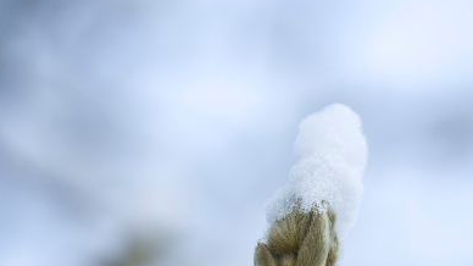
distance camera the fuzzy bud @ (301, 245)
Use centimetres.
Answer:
8
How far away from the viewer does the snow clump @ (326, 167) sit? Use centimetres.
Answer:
9
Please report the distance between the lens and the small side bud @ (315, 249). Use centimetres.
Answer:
8
